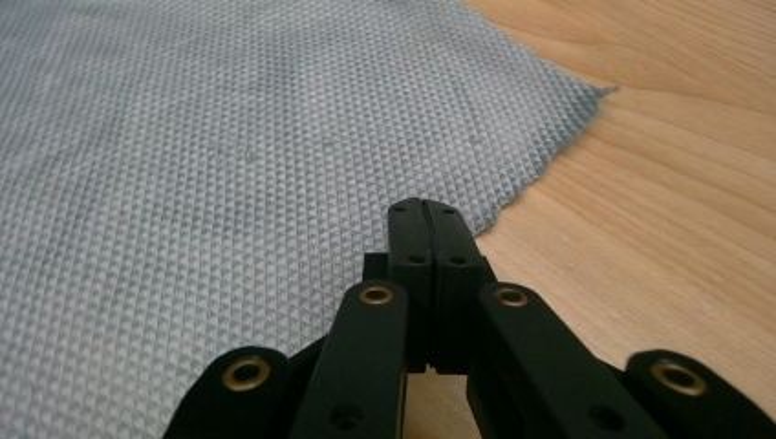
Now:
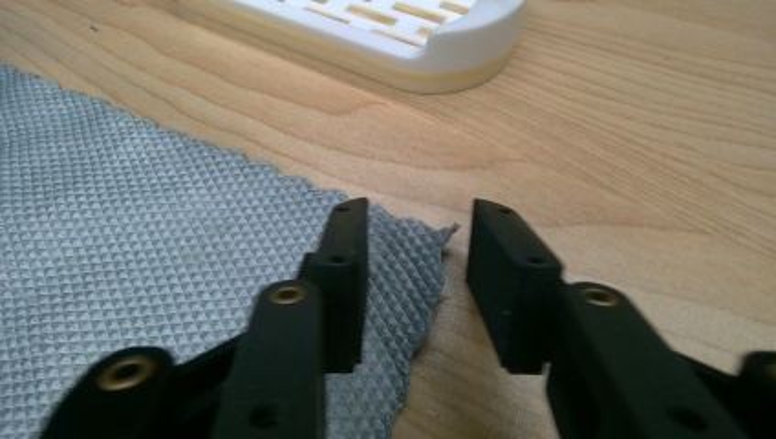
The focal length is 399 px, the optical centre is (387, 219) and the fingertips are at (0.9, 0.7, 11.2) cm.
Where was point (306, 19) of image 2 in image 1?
out of view
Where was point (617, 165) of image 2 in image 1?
[699, 61]
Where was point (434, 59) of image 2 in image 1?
out of view
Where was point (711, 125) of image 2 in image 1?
out of view
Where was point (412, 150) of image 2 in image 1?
[534, 24]
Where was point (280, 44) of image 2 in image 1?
out of view
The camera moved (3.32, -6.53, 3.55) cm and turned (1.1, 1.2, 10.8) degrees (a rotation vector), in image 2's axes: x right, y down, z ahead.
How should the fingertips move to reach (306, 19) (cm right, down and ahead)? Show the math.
Match in image 1: out of view, so can't triangulate
Estimated depth ~ 14.6 cm
Right of the camera = (x - centre x) * depth / focal length = (306 - 387) * 14.6 / 399 = -3.0 cm
Down from the camera = (y - centre y) * depth / focal length = (19 - 219) * 14.6 / 399 = -7.3 cm
From the fingertips = (right, down, depth) - fingertips = (-3.0, -7.3, 14.6) - (0.9, 0.7, 11.2) = (-3.9, -8.0, 3.4) cm
Would the fingertips close on that exact spot? no
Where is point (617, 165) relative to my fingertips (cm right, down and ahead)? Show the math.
Match in image 1: (699, 61)
Lens distortion: small
Without the rotation = (699, 61) rotated by (-1.1, -1.2, -10.8) degrees = (650, 19)
Shift in y = 19 - 165 = -146 px
Pixels from centre = 19 - 219 = -200 px
Depth = (focal length * move down - pixels from centre * move ahead) / shift = (399 * (-6.53) - (-200) * 3.55) / (-146) = (-2605.47 - (-710)) / (-146) = -1895.47 / (-146) = 13.0 cm
Right of the camera = (x - centre x) * depth / focal length = (617 - 387) * 13.0 / 399 = 7.5 cm
Down from the camera = (y - centre y) * depth / focal length = (165 - 219) * 13.0 / 399 = -1.8 cm
From the fingertips = (right, down, depth) - fingertips = (7.5, -1.8, 13.0) - (0.9, 0.7, 11.2) = (6.6, -2.5, 1.8) cm
Would the fingertips close on that exact spot? no
